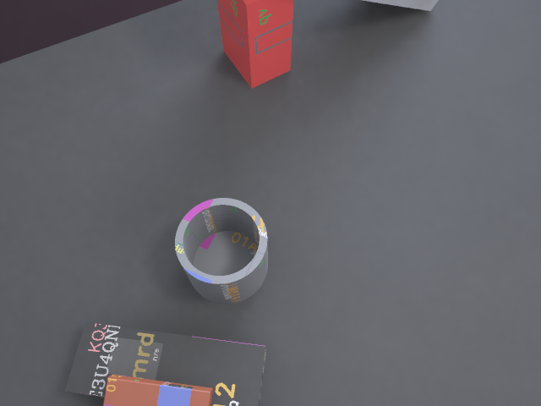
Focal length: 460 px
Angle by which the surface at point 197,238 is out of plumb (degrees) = 0
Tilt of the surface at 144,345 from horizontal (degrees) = 0
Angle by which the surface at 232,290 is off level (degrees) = 90
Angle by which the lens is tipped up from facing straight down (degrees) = 26
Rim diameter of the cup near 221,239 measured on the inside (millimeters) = 42
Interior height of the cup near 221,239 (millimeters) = 38
